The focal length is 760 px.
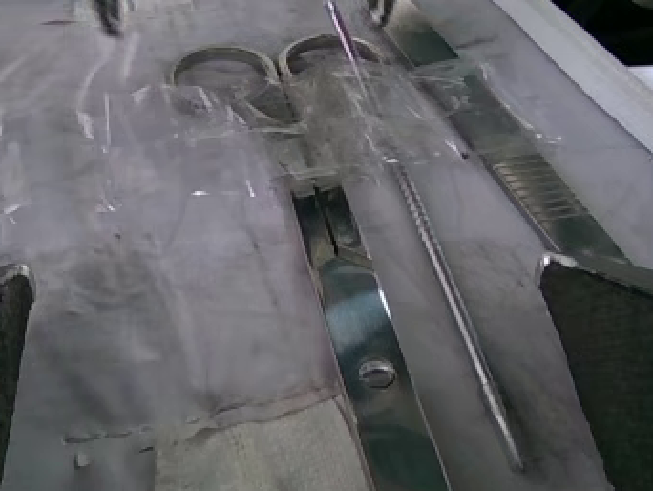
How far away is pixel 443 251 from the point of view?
4.58 inches

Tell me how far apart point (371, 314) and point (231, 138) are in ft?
0.15

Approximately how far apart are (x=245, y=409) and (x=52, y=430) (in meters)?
0.03

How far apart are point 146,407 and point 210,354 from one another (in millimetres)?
12

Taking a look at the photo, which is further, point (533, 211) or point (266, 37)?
point (266, 37)

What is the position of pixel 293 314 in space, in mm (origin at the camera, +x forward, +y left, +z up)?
(109, 5, -10)

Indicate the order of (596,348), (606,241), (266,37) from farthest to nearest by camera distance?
(266,37) > (606,241) > (596,348)

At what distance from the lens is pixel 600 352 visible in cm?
8.9

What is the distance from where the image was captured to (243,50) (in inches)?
6.00

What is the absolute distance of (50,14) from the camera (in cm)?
16.6

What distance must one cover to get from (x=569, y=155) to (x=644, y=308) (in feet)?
0.18

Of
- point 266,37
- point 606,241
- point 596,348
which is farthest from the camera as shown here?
point 266,37

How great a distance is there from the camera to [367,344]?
104 mm

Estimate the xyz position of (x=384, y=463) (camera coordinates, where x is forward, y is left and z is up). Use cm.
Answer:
(9.2, -0.7, -2.6)

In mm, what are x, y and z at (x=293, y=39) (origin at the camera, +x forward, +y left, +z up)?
(154, 7, 42)

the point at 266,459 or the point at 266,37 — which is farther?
the point at 266,37

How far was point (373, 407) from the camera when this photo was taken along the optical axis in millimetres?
97

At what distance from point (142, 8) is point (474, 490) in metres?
0.13

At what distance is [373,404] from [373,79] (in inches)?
2.73

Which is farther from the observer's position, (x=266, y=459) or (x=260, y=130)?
(x=260, y=130)

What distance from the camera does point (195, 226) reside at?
0.385 ft

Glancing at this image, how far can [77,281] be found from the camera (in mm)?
107

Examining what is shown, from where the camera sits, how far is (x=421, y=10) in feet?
0.56
